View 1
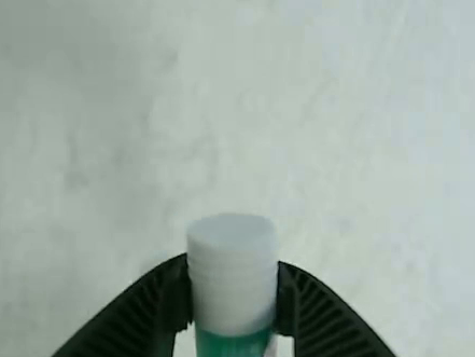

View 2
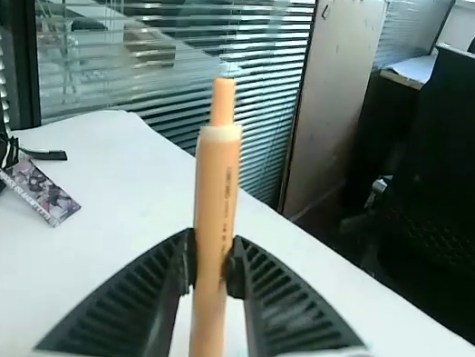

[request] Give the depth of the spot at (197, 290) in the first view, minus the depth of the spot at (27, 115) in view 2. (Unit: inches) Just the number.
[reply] -21.5
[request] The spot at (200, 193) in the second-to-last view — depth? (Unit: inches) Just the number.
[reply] 8.8
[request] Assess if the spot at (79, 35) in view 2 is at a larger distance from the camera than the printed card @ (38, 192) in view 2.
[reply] yes
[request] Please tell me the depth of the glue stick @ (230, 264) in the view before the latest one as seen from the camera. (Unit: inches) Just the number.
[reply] 4.5
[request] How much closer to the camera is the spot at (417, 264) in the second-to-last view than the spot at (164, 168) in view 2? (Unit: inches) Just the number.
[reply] 15.7
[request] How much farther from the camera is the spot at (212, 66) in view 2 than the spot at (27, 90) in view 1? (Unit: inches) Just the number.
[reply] 31.1
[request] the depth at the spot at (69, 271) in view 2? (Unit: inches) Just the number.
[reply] 17.2
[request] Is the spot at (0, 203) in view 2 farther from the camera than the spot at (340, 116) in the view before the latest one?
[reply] yes
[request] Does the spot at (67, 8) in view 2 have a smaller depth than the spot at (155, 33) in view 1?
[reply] no
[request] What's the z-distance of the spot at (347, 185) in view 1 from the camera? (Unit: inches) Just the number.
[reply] 9.0
